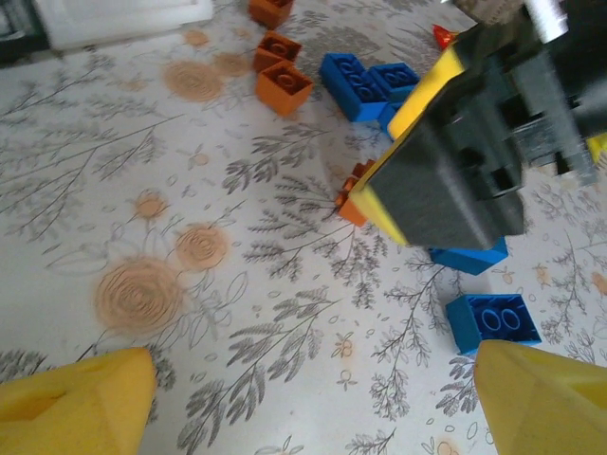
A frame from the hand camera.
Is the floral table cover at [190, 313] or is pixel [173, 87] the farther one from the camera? pixel [173, 87]
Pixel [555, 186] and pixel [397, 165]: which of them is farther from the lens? pixel [555, 186]
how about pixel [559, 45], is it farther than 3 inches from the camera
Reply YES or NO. YES
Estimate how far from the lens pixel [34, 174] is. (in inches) 7.8 inches
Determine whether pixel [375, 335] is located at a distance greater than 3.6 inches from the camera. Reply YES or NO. YES
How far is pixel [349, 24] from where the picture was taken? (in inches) 16.2 inches
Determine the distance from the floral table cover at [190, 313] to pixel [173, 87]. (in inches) 6.7 inches
